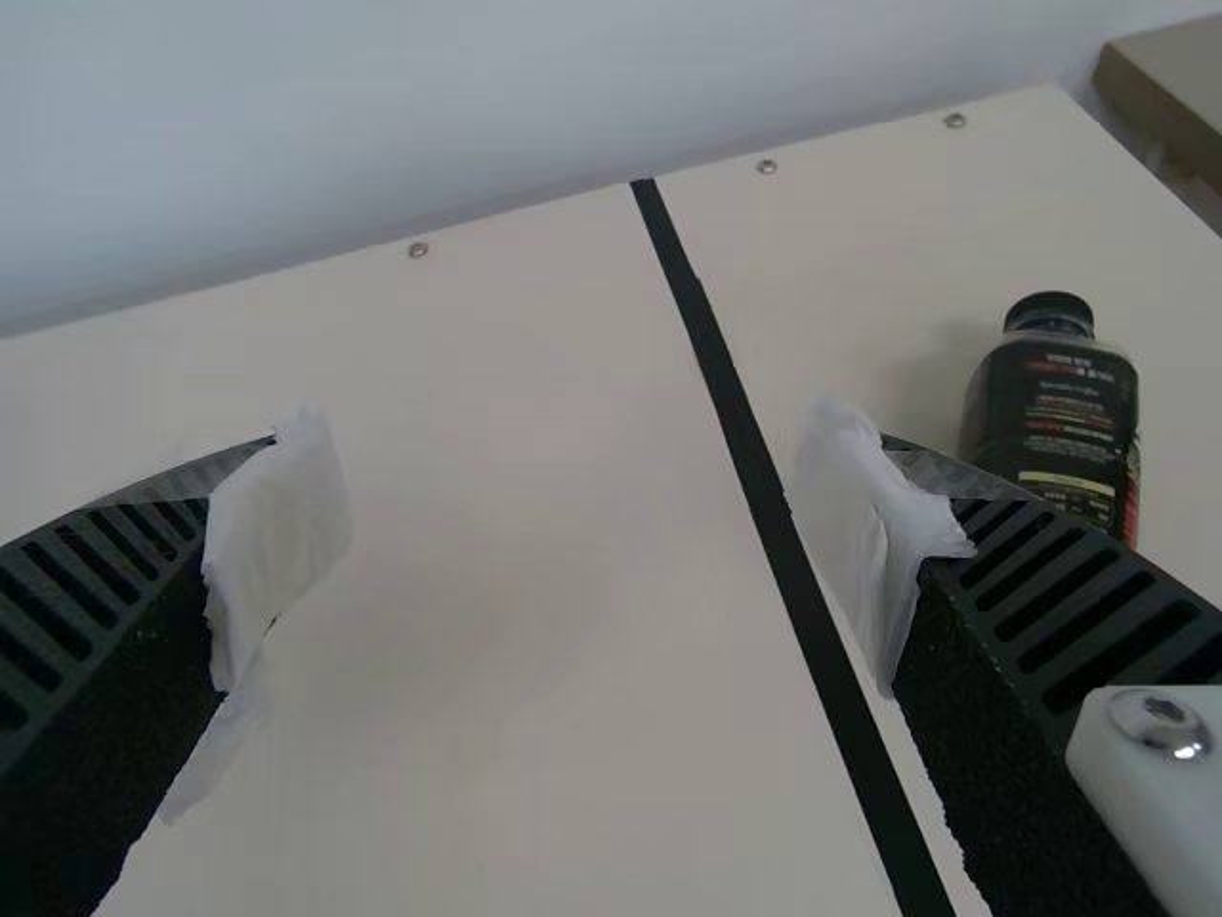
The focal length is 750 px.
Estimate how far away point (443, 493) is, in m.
0.411
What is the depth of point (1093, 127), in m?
0.518
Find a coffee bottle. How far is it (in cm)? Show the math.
Pixel: (1054, 419)
Endpoints: (983, 358), (1139, 439)
Size in the image = √((1139 − 983)² + (439 − 358)²) = 176 px
Real size ≈ 6.9 cm
Distance from the camera = focal length × real size / size in the image = 750 × 6.9 / 176 = 29.4 cm
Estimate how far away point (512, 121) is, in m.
0.542
